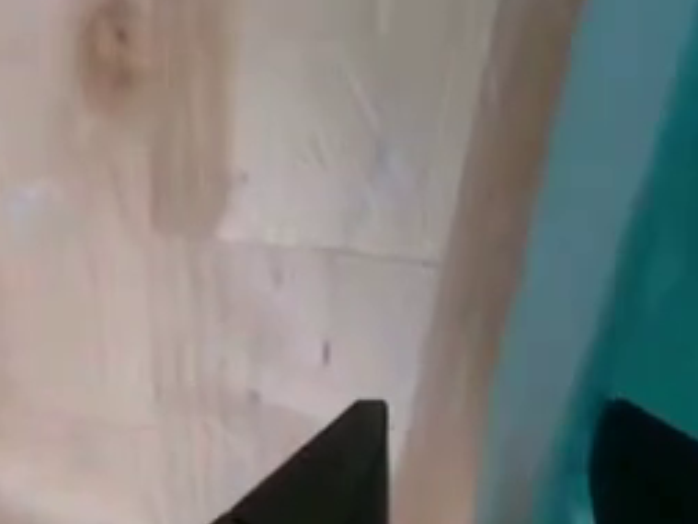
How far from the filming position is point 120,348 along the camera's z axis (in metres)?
0.172

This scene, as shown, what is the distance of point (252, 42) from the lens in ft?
0.435

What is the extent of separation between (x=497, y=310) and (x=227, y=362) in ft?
0.172

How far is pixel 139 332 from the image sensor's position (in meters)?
0.169

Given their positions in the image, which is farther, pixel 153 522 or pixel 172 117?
pixel 153 522

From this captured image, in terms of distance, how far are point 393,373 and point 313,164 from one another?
0.047 meters

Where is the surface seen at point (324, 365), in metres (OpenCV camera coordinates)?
(-0.005, 0.020, 0.171)

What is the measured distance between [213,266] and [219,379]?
27 mm

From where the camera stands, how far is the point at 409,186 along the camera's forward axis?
5.72 inches

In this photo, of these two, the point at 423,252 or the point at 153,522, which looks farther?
the point at 153,522

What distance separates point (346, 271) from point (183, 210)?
0.097 ft

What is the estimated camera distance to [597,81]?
12.1 centimetres

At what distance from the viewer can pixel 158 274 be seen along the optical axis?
16.0 centimetres

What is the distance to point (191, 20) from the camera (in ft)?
0.431

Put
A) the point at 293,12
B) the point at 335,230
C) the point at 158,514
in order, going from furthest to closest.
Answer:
the point at 158,514
the point at 335,230
the point at 293,12

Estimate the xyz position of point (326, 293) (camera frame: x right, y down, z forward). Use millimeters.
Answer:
(-4, 6, 160)

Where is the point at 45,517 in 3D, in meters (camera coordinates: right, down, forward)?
(-0.068, 0.058, 0.204)

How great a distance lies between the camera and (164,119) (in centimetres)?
14.1

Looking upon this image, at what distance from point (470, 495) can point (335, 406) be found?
0.124ft

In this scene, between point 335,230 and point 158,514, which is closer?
point 335,230

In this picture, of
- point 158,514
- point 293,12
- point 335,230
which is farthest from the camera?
point 158,514

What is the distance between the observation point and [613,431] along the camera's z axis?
3.71 inches
